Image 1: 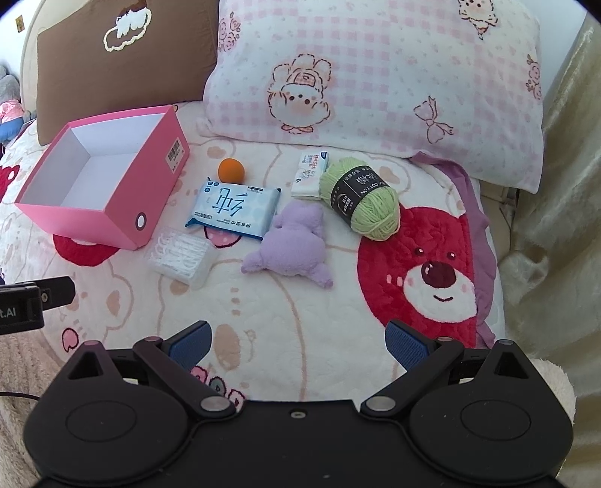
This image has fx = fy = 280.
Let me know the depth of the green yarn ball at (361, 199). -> 12.4 in, roughly.
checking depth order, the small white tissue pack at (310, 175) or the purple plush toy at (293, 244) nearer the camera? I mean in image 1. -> Closer: the purple plush toy
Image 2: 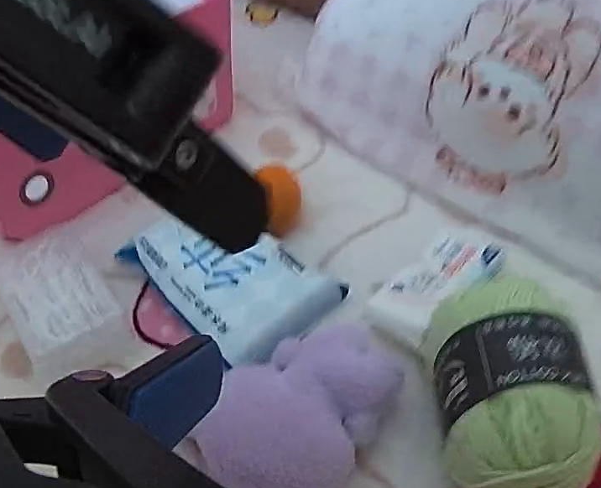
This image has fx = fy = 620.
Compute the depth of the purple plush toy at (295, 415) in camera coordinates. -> Estimated at 10.8 in.
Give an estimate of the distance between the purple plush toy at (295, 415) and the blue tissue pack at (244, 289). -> Around 3.8 in.
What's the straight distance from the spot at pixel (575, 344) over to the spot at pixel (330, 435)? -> Somewhere around 4.7 in.
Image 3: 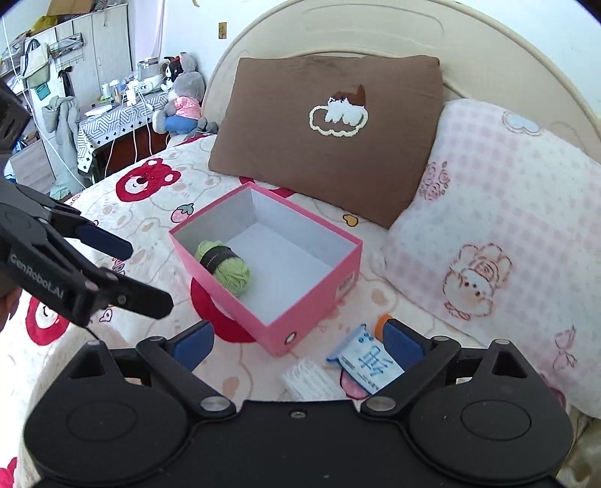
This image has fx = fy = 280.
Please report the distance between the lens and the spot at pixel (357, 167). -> About 21.4 in.
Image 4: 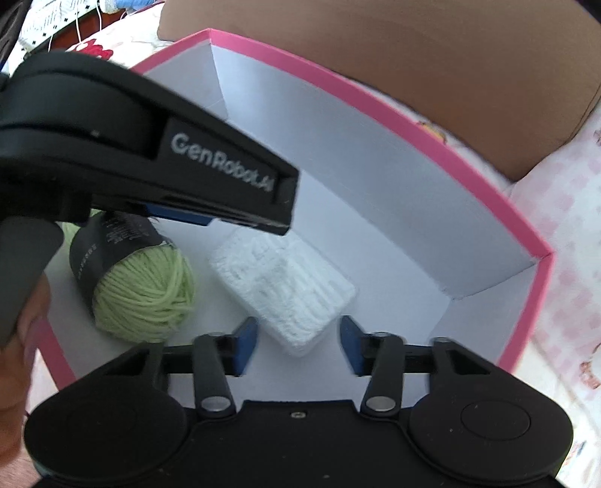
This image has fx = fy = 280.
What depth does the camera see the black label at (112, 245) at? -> Close to 5.3 in.
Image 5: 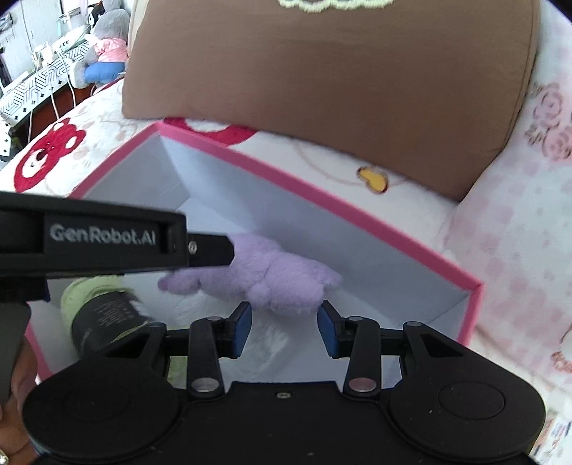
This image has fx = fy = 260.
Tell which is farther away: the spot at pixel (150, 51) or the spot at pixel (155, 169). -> The spot at pixel (150, 51) is more distant.
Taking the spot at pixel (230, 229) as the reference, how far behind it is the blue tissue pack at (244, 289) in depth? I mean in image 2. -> Depth difference is 7.9 in.
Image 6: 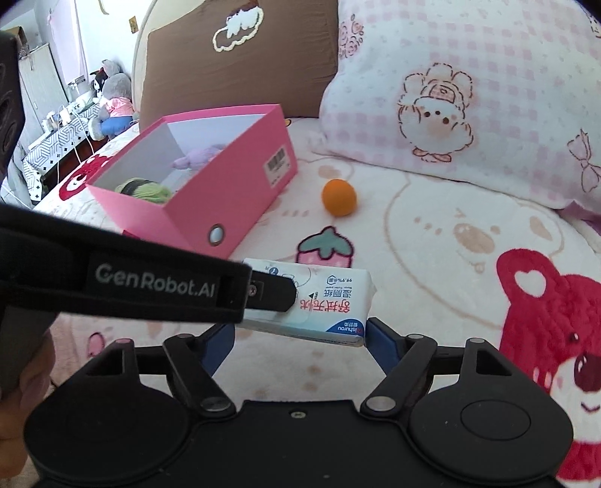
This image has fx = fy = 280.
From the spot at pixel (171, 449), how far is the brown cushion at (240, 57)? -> Approximately 23.4 in.
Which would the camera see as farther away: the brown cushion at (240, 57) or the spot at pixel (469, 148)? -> The brown cushion at (240, 57) is more distant.
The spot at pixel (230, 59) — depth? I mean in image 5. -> Looks like 10.6 in.
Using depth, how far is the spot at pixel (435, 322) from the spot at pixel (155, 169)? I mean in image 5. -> Around 11.0 in.
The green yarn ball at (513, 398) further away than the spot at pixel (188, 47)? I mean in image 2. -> yep
